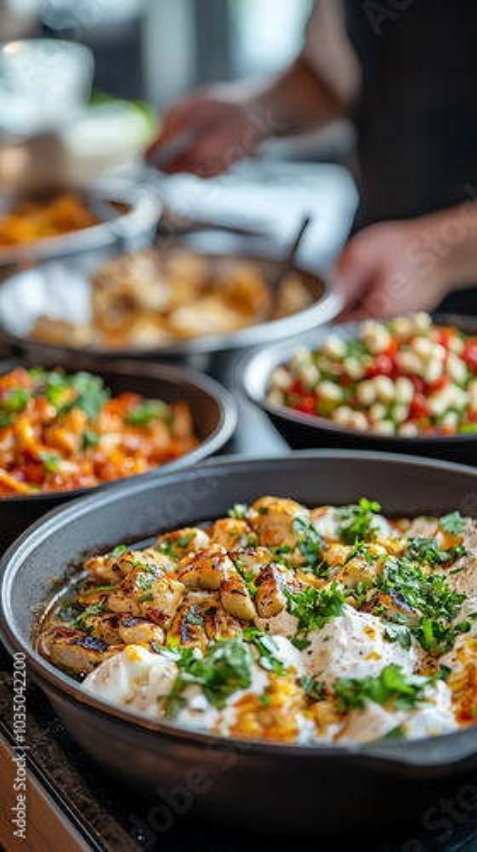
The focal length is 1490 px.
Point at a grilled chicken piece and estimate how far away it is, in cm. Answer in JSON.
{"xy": [77, 650], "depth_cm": 80.6}
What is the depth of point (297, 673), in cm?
77.1
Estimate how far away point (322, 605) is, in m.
0.80
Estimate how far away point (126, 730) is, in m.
0.71
